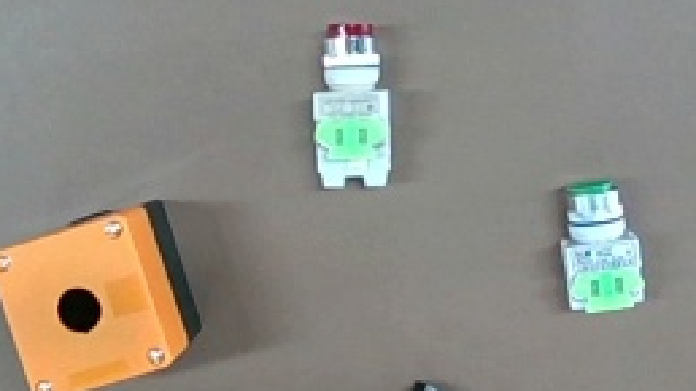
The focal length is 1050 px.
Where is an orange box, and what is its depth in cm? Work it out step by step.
Location: (98, 306)
Edges: (11, 328), (183, 274)
Size in the image = sqrt((183 - 11)^2 + (328 - 274)^2) = 180 px
True size: about 8.6 cm
Depth = focal length * true size / size in the image = 1050 * 8.6 / 180 = 50.2 cm
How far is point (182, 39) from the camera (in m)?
0.549
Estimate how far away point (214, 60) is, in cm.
54.9
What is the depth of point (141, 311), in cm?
49.7
